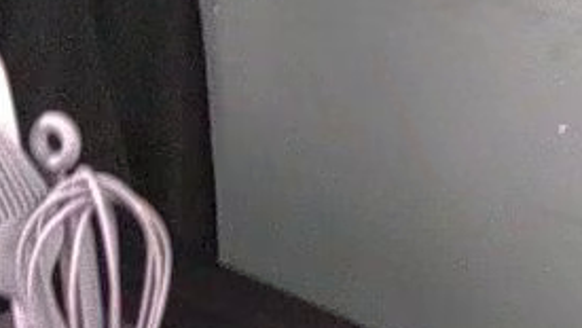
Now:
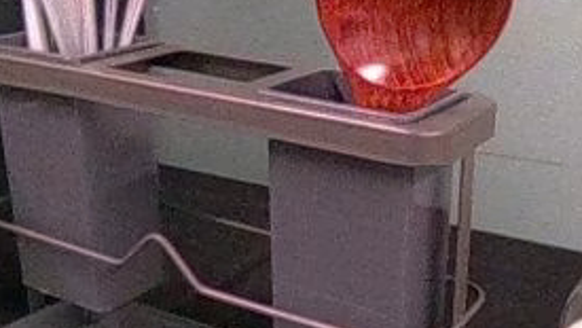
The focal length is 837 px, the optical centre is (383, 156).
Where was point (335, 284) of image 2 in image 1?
out of view
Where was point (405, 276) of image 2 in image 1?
out of view
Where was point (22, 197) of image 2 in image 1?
out of view
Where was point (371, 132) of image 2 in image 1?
out of view
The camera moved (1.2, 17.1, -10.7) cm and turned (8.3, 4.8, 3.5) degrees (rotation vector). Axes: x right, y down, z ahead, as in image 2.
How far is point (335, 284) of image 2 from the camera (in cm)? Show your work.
Same point in image 1: out of view, so can't triangulate
Estimated depth: about 30.9 cm
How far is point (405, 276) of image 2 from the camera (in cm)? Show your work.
Same point in image 1: out of view, so can't triangulate
Estimated depth: about 29.5 cm
